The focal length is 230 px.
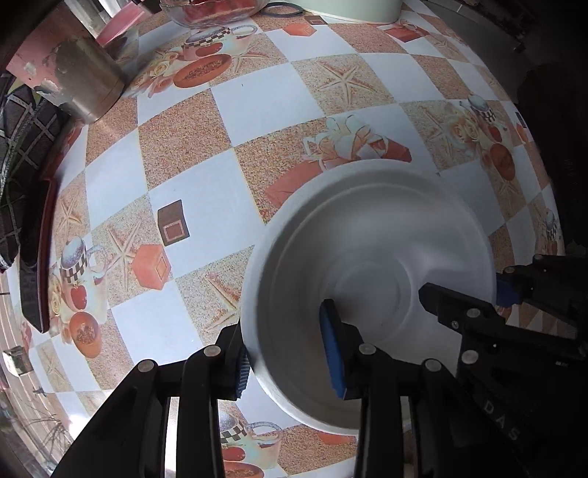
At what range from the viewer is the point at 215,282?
0.423ft

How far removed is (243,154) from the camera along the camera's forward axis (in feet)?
0.433

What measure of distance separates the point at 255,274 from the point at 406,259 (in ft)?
0.296

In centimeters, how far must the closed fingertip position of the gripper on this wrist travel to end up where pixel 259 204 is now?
6.4

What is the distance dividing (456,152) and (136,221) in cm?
25.0

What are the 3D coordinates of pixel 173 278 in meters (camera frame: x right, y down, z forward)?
(-0.073, 0.017, 0.129)

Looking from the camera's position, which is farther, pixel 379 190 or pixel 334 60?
pixel 334 60

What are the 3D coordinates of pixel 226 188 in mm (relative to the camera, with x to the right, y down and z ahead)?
(-38, -38, 131)

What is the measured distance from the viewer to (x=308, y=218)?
0.318ft

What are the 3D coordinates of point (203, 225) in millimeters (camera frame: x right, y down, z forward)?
(-52, -15, 130)

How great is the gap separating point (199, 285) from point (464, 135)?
0.245m

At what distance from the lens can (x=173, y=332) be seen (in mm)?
127

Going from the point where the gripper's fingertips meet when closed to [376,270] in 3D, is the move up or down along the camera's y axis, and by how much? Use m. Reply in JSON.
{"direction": "up", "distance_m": 0.023}

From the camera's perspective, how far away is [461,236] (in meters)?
0.095

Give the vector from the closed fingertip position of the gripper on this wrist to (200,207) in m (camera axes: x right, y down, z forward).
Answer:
(-0.054, -0.061, 0.000)

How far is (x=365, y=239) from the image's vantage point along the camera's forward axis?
0.122m

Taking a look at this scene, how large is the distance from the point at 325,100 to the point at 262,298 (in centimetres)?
14.0

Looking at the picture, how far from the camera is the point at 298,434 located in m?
0.124

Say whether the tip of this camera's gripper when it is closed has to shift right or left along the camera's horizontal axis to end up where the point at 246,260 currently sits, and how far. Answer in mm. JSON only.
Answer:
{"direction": "left", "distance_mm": 25}

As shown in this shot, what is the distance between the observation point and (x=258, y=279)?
0.087 meters

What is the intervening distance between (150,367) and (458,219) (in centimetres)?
15.4

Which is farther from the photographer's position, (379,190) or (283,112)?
(283,112)

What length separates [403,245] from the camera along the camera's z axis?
0.119 meters

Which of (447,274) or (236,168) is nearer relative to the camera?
(447,274)

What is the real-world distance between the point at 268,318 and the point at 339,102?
0.488 feet
